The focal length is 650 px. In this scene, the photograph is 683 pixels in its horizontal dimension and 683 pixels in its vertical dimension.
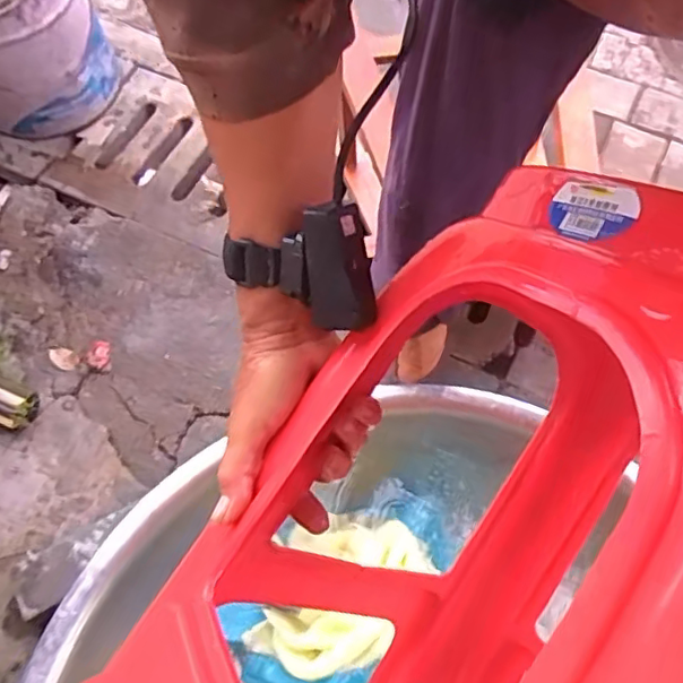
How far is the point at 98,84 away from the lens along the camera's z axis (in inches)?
49.68

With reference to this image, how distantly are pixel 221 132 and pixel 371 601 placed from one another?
0.392m

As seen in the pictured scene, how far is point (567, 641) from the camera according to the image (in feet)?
0.704

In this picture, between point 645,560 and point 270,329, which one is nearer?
point 645,560

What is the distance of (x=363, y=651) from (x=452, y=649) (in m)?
0.187

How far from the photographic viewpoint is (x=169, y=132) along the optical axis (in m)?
1.284

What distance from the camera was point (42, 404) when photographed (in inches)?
41.78

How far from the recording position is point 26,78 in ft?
3.749

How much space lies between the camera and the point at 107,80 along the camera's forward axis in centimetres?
128.6

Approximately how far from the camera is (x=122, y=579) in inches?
28.69

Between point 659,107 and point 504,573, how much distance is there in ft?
3.560

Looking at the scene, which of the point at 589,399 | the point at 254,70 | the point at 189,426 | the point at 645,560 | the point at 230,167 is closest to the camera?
the point at 645,560

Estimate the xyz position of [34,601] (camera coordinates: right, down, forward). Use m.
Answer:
(-0.366, 0.316, 0.877)

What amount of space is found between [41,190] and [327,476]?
103.5 centimetres

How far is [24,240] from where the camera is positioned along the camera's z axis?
1.219 m

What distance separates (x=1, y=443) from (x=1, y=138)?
0.591 meters

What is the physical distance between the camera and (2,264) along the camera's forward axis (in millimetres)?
1199

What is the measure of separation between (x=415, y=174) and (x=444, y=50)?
4.23 inches

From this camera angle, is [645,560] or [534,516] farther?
[534,516]

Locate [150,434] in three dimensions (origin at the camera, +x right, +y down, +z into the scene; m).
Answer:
(-0.275, 0.138, 1.037)

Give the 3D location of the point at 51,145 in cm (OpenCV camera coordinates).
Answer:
(-52.4, -36.7, 128.7)

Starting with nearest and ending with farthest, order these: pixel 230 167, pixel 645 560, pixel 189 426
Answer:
1. pixel 645 560
2. pixel 230 167
3. pixel 189 426

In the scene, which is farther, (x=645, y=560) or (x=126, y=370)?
(x=126, y=370)
